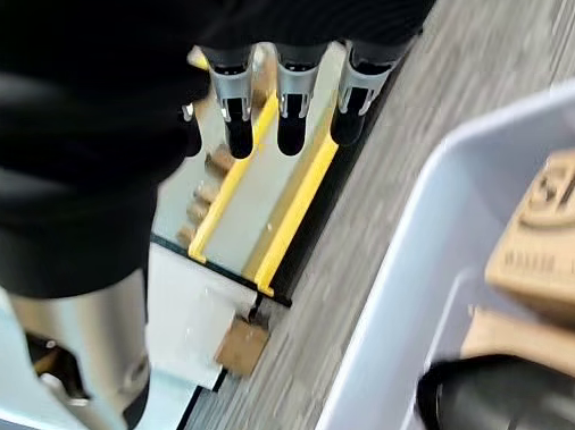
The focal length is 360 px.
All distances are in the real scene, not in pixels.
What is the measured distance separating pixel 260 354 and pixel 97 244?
1.611m

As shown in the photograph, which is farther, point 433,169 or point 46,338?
point 433,169

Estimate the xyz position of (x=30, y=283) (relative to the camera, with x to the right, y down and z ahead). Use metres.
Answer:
(-0.043, 0.011, 0.059)

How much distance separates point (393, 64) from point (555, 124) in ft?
0.842

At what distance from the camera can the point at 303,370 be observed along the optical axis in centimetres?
122.9

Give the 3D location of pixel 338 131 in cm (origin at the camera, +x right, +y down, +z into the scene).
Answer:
(2.4, -4.0, 17.0)

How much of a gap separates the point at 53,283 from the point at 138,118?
0.032 metres

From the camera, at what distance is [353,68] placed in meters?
0.123

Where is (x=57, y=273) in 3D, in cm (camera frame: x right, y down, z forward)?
(-3.8, 1.0, 5.9)

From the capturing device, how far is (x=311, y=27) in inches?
3.01

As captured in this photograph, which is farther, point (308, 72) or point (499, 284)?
point (499, 284)

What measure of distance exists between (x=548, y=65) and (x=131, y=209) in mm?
1174

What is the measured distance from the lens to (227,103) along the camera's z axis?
14.4cm

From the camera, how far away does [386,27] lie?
81 millimetres

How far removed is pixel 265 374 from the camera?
1.441 meters

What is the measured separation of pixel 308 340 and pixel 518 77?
3.390 ft

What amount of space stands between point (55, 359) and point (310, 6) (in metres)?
0.086

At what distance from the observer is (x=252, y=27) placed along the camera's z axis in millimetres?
75

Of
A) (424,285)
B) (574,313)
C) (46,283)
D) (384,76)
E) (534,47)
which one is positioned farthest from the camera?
(534,47)

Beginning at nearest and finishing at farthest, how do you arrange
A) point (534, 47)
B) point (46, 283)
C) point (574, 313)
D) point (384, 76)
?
point (46, 283) < point (384, 76) < point (574, 313) < point (534, 47)

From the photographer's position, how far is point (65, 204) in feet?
0.169

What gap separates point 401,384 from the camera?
36.2 cm

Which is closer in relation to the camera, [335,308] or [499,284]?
[499,284]
